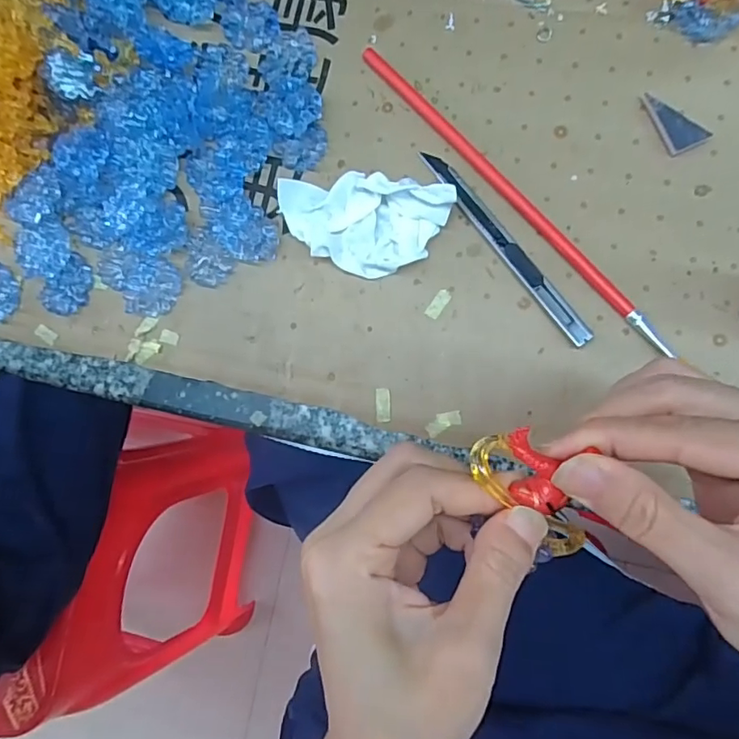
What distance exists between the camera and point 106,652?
64.4 centimetres

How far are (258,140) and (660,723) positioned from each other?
433 mm

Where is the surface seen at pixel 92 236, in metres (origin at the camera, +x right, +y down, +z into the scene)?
(-0.170, -0.082, 0.332)

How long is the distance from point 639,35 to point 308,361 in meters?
0.26

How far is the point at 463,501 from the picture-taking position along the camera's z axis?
190 mm

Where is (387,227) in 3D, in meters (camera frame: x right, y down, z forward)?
(0.010, -0.079, 0.302)

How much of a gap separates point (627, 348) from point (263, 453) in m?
0.23

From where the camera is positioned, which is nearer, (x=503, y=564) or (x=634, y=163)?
(x=503, y=564)

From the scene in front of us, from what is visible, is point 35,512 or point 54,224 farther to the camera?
point 35,512

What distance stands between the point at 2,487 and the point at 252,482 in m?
0.27

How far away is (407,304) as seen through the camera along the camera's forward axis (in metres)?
0.30

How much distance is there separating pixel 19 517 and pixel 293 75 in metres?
0.43

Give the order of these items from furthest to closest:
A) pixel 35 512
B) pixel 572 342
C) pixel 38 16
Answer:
pixel 35 512, pixel 38 16, pixel 572 342

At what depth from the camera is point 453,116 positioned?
1.029ft

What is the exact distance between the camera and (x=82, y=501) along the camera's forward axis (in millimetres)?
517

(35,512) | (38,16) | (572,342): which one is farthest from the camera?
(35,512)

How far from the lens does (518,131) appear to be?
1.010ft

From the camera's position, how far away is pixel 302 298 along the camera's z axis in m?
0.31

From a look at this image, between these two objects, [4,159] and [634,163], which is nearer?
[634,163]

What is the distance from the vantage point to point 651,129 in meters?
0.29

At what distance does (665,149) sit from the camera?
29.3 centimetres

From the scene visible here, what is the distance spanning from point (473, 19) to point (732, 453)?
282 millimetres

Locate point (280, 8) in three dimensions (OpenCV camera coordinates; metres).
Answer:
(-0.055, -0.224, 0.336)
